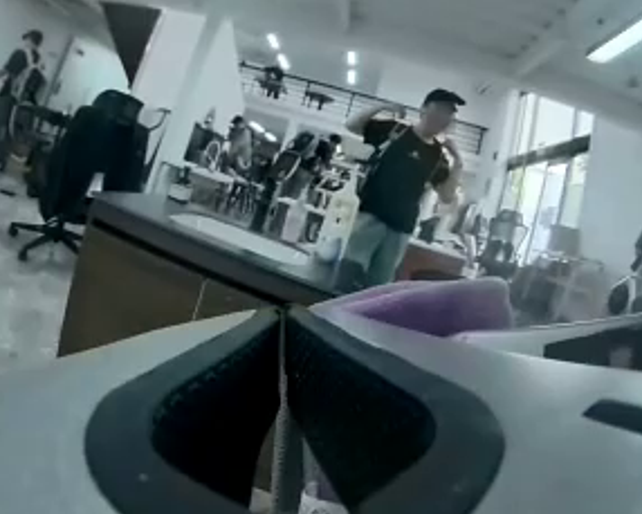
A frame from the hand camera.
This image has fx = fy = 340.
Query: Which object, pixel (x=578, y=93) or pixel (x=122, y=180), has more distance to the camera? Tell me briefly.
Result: My answer is pixel (x=578, y=93).
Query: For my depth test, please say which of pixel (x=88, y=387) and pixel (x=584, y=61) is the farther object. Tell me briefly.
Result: pixel (x=584, y=61)
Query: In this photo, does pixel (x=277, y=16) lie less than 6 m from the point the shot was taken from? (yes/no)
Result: Yes
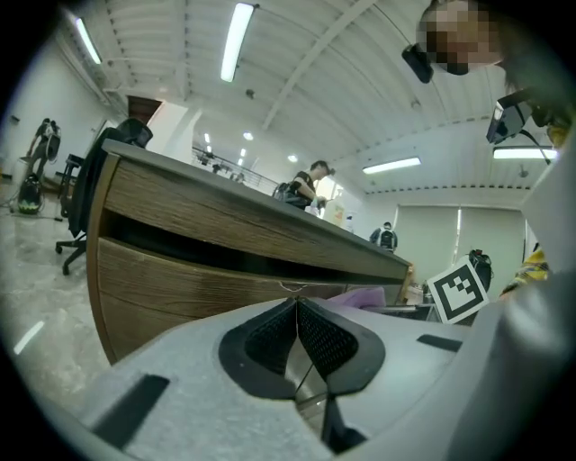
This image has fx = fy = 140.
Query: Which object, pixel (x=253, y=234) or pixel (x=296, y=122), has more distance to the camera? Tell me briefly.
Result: My answer is pixel (x=296, y=122).
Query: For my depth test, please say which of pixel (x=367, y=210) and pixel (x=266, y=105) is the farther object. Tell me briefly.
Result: pixel (x=367, y=210)
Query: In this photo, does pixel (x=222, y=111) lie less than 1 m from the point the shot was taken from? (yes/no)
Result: No
